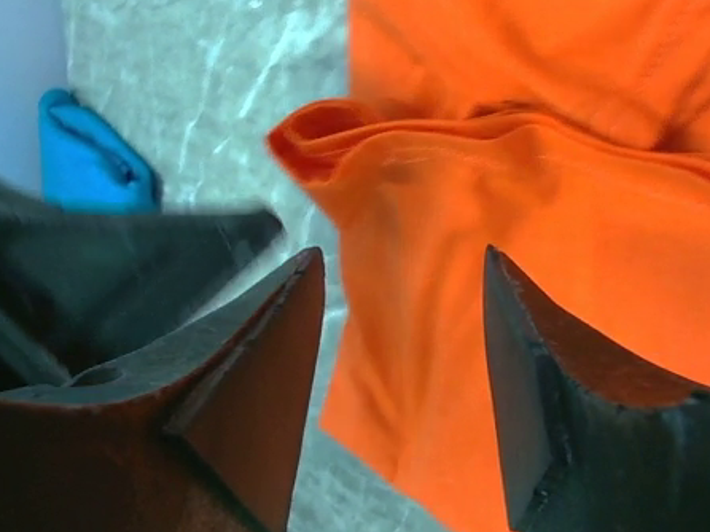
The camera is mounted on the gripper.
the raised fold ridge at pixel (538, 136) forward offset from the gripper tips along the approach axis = 5.8 centimetres
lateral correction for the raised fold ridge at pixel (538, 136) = right by 4.1 centimetres
